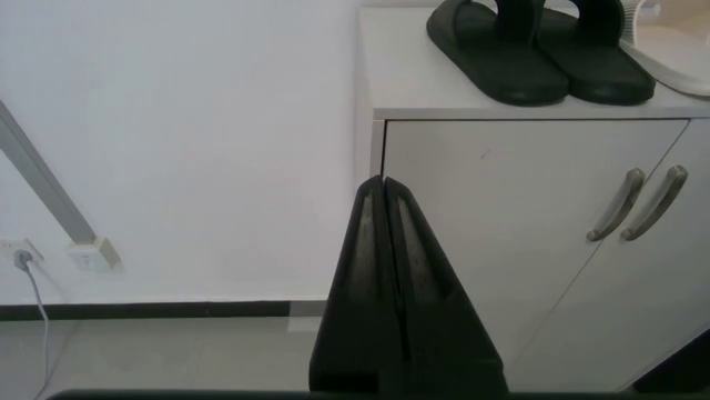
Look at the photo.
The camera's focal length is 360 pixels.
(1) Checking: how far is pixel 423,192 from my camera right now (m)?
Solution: 0.277
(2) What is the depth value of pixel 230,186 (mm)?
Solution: 571
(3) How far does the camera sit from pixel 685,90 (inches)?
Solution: 10.3
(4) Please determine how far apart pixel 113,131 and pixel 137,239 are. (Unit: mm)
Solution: 219
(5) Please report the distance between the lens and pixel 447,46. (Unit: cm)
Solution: 28.7
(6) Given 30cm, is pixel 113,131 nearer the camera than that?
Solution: Nope
